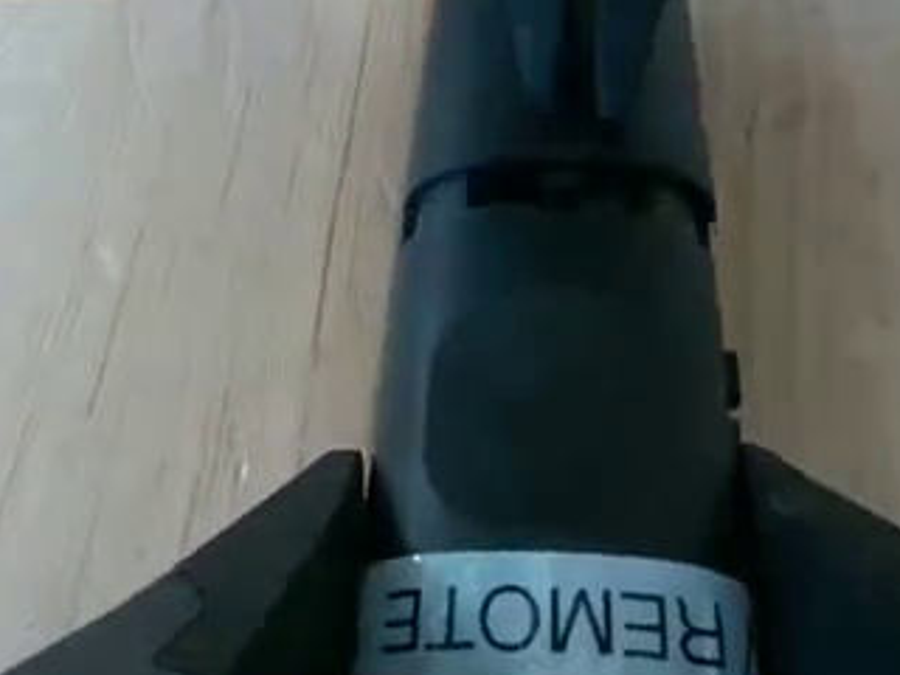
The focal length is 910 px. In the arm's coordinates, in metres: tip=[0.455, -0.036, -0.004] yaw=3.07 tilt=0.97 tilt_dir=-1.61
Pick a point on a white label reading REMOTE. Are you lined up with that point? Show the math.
White label reading REMOTE: at (552, 631)
Spot straight below the gripper: (535, 489)
Gap right in the picture ≈ 0.000 m
Gap up in the picture ≈ -0.023 m
Picture right, in the arm's axes = (cos(yaw), sin(yaw)) = (cos(3.07), sin(3.07)) = (-0.997, 0.072)
Picture up, in the arm's axes = (-sin(yaw), cos(yaw)) = (-0.072, -0.997)
Move = gap right × picture right + gap up × picture up = 0.000 × (-0.997, 0.072) + (-0.023) × (-0.072, -0.997) = (0.002, 0.023) m
New position = tip + move = (0.455, -0.036) + (0.002, 0.023) = (0.457, -0.013) m
Distance to move = √(0.002² + 0.023²) = 0.023 m
Lined up (within 0.02 m)? 0.023 ≥ 0.02, so no
